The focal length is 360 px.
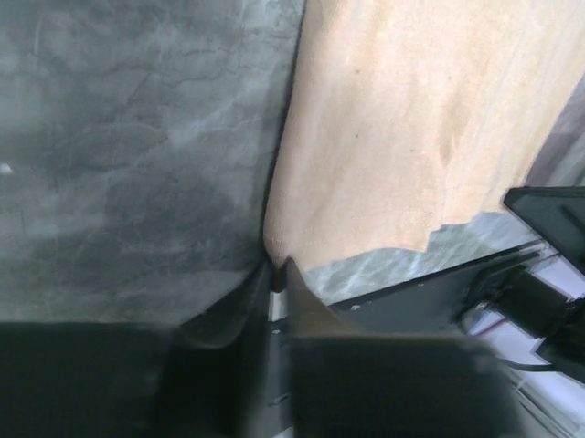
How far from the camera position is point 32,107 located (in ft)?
0.25

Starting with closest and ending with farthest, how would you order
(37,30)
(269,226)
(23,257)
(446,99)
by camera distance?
(37,30), (23,257), (269,226), (446,99)

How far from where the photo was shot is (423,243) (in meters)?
0.22

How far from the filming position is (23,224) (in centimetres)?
8.7

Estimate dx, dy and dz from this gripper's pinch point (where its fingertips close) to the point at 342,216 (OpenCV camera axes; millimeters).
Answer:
(29, -20, 13)

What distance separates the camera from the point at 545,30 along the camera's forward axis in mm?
181

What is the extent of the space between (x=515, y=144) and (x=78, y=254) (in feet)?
0.83

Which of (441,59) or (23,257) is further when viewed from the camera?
(441,59)

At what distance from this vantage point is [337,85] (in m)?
0.12

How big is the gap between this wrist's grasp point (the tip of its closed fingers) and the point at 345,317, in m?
0.09

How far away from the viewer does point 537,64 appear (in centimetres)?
19.4

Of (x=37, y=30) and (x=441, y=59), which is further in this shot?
(x=441, y=59)

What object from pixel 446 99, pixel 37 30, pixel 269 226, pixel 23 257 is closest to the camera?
pixel 37 30

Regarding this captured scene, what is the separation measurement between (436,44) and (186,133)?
10.4 centimetres

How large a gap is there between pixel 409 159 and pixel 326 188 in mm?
50

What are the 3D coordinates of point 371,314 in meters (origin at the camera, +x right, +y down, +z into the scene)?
(0.056, 0.065, 0.249)

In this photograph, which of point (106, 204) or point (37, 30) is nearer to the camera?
point (37, 30)

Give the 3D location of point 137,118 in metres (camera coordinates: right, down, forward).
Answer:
(-0.039, -0.026, 0.090)

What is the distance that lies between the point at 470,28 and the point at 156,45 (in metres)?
0.13

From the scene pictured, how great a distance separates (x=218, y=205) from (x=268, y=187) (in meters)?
0.02

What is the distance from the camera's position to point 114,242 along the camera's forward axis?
0.10 m

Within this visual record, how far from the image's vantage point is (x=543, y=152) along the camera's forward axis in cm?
28.7

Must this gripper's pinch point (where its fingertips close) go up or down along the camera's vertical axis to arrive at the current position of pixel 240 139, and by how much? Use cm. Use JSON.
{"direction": "up", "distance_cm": 4.3}

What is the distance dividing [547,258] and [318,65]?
0.54 metres

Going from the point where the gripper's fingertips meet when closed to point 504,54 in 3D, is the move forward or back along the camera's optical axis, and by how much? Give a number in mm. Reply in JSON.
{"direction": "forward", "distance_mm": 21}

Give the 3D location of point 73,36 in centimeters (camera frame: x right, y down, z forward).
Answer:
(-4.5, -3.8, 7.3)

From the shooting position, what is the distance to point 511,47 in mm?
171
